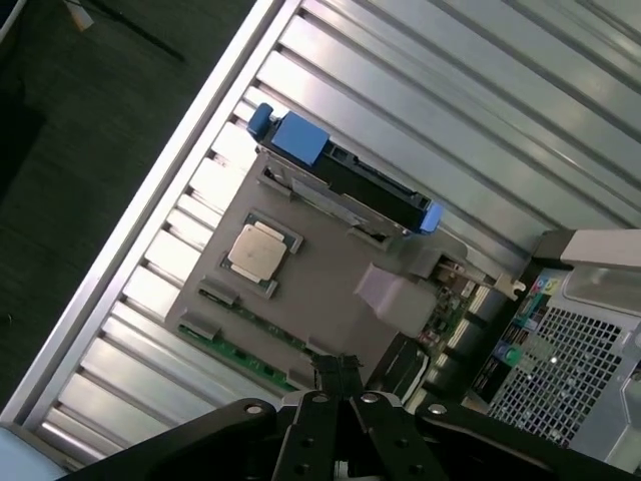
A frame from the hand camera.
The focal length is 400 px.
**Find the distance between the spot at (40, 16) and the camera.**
roughly 1.187 metres

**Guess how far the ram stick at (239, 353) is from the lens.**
roughly 0.359 metres

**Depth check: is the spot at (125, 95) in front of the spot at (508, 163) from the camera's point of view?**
no

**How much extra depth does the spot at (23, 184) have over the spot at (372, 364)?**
roughly 0.819 metres

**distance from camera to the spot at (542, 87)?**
roughly 0.381 metres

